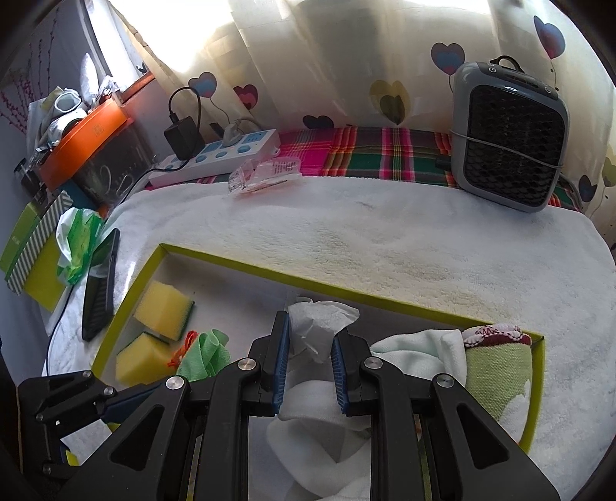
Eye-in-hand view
- Work out how far the spot at 111,318 is from the camera's viewpoint.
A) 7 inches B) 10 inches C) 15 inches
- A) 7 inches
- Measure how much further back the spot at 270,127 is relative to the spot at 133,376.
A) 9 inches B) 19 inches C) 5 inches
- A) 9 inches
- Which one is deeper in the image, the spot at 308,103 or the spot at 309,67?
A) the spot at 309,67 B) the spot at 308,103
- B) the spot at 308,103
- Is the spot at 391,113 at less than 6.9 inches from the camera?
A) Yes B) No
- B) No
